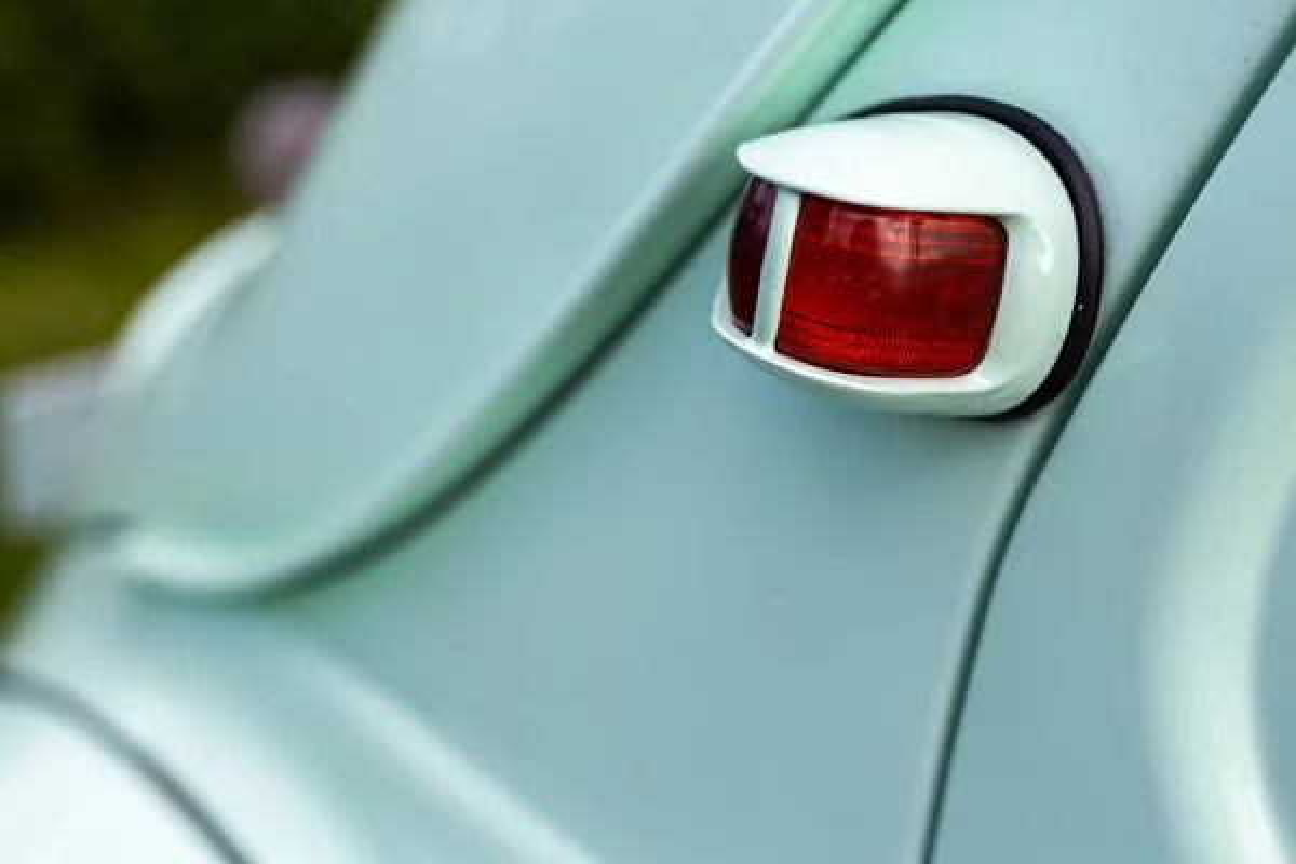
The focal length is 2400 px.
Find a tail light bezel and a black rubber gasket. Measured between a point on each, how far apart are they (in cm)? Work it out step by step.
Tail light bezel: pixel (938, 184), depth ≈ 64.0 cm
Black rubber gasket: pixel (1081, 204), depth ≈ 65.5 cm
Gap across the image ≈ 4.1 cm
Depth gap = 65.5 - 64.0 = 1.5 cm
Total distance = √(gap across the image² + depth gap²) = √(4.1² + 1.5²) = 4.4 cm
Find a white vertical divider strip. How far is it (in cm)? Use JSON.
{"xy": [776, 268], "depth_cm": 65.3}
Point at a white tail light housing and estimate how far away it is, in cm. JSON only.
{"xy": [916, 260], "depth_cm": 64.7}
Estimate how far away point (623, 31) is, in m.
0.794
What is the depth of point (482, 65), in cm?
85.3
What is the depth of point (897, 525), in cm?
70.7
